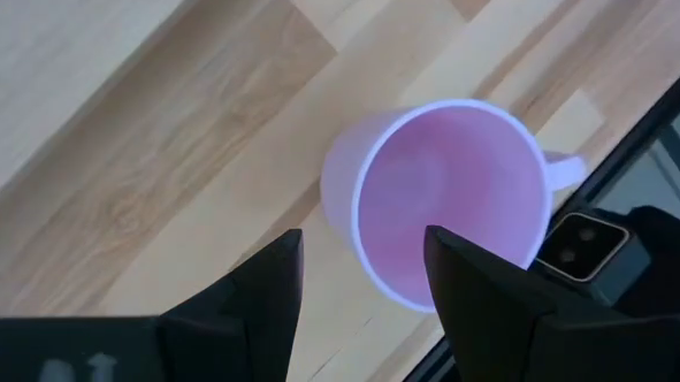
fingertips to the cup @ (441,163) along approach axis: 4.6 in
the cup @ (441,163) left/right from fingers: 2.2 in right
